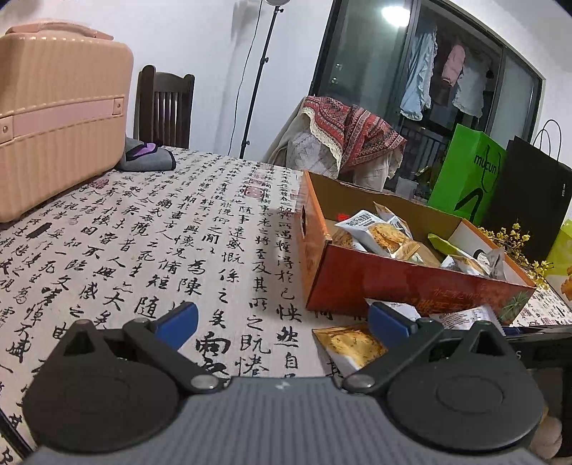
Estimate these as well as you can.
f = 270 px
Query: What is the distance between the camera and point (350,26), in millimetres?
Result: From where the picture was taken, point (350,26) is about 1524 mm away.
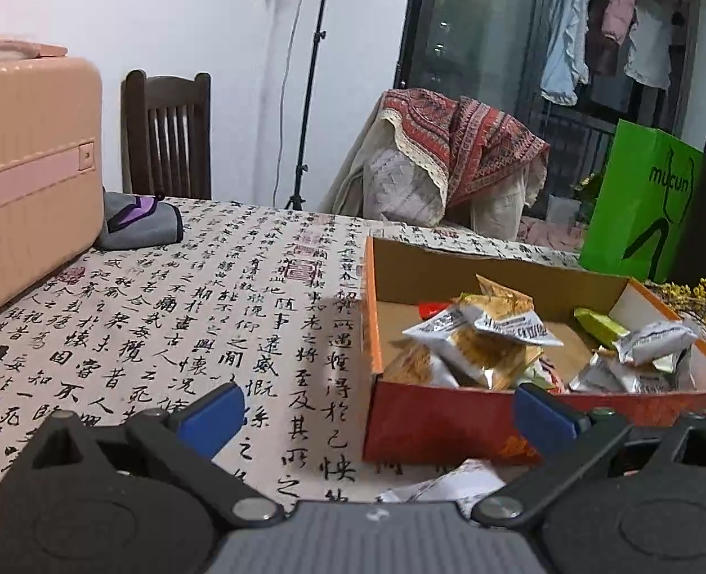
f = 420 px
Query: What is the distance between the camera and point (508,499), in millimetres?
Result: From where the picture was taken, point (508,499) is about 61 mm away.
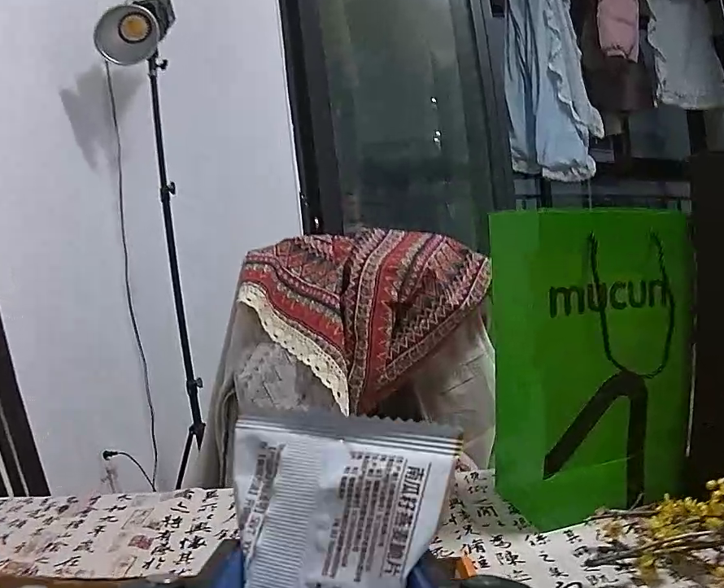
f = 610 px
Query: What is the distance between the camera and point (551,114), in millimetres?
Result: From where the picture was taken, point (551,114) is about 2417 mm away.
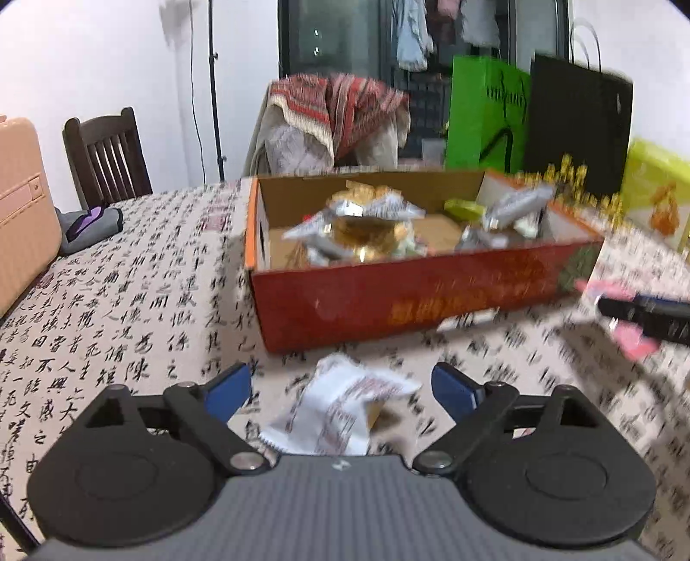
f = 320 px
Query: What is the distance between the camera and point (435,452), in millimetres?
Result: From where the picture was taken, point (435,452) is about 63 mm away.
